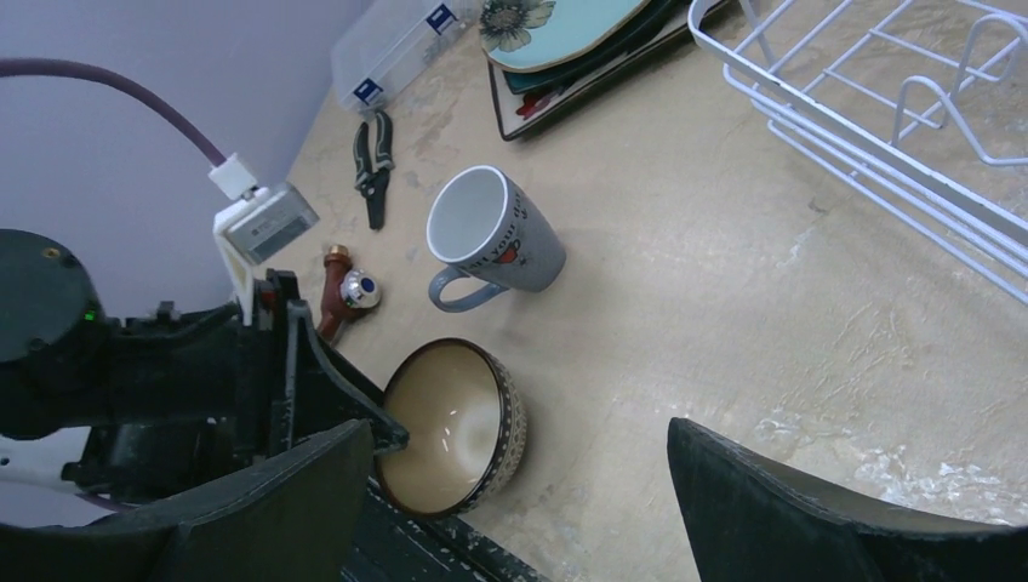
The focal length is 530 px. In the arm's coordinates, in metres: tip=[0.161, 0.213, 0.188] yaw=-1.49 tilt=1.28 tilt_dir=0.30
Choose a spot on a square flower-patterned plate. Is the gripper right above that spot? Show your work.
Square flower-patterned plate: pixel (537, 33)
Spot straight below the gripper: (716, 490)
Gap right in the picture ≈ -0.073 m
Gap up in the picture ≈ 0.378 m
Picture right, in the arm's axes = (cos(yaw), sin(yaw)) = (cos(-1.49), sin(-1.49)) = (0.081, -0.997)
Picture up, in the arm's axes = (-sin(yaw), cos(yaw)) = (0.997, 0.081)
Move = gap right · picture right + gap up · picture up = -0.073 · (0.081, -0.997) + 0.378 · (0.997, 0.081) = (0.371, 0.103) m
Target = tip + move = (0.161, 0.213) + (0.371, 0.103) = (0.532, 0.316) m
Length of the move = √(0.371² + 0.103²) = 0.385 m
Lined up (within 0.02 m)? 0.385 ≥ 0.02, so no
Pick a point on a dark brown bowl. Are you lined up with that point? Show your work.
Dark brown bowl: pixel (451, 394)
Spot straight below the gripper: (716, 490)
Gap right in the picture ≈ -0.168 m
Gap up in the picture ≈ 0.077 m
Picture right, in the arm's axes = (cos(yaw), sin(yaw)) = (cos(-1.49), sin(-1.49)) = (0.081, -0.997)
Picture up, in the arm's axes = (-sin(yaw), cos(yaw)) = (0.997, 0.081)
Move = gap right · picture right + gap up · picture up = -0.168 · (0.081, -0.997) + 0.077 · (0.997, 0.081) = (0.063, 0.174) m
Target = tip + move = (0.161, 0.213) + (0.063, 0.174) = (0.224, 0.387) m
Length of the move = √(0.063² + 0.174²) = 0.185 m
Lined up (within 0.02 m)? 0.185 ≥ 0.02, so no
